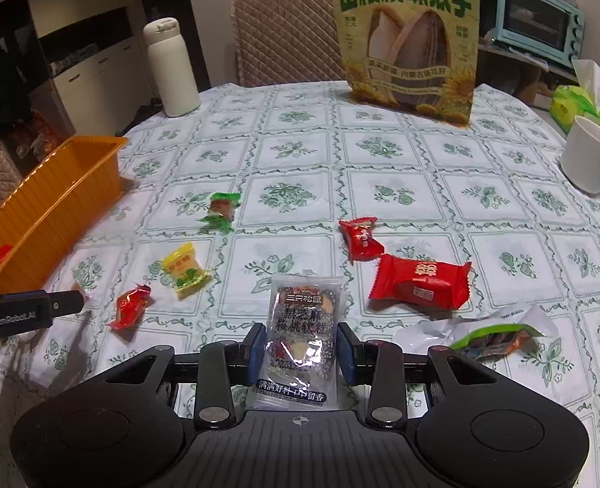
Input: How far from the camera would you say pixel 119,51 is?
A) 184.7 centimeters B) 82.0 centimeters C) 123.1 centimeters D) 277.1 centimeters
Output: A
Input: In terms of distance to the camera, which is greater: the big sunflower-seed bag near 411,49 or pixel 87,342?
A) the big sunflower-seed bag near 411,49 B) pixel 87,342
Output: A
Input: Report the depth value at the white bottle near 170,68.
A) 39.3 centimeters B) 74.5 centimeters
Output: A
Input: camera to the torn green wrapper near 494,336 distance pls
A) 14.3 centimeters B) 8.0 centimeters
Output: A
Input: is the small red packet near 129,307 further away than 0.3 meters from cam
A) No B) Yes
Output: A
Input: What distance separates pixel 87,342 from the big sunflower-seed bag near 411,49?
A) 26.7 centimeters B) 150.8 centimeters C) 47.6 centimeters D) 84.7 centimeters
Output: C
